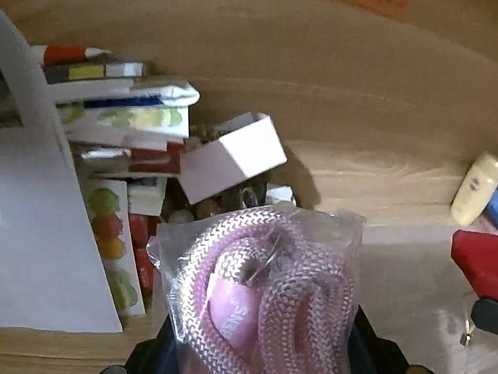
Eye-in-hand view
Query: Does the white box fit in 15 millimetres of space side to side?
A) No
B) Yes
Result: A
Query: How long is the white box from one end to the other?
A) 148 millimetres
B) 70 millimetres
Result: B
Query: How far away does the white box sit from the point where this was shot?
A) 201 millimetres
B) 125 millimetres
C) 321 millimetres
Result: A
